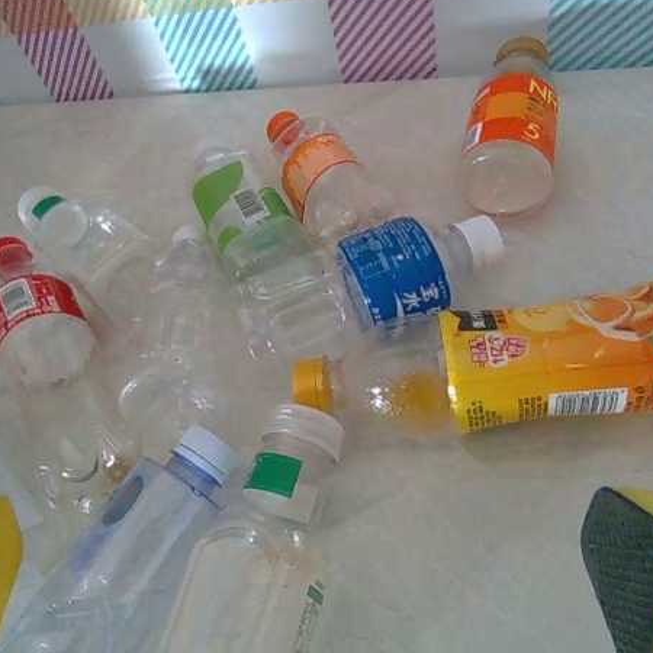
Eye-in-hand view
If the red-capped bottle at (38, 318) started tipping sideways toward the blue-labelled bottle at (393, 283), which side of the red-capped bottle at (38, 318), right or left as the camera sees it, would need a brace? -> right
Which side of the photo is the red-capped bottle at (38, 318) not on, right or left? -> right
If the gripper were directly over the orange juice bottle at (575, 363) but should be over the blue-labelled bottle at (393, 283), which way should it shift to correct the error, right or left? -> left
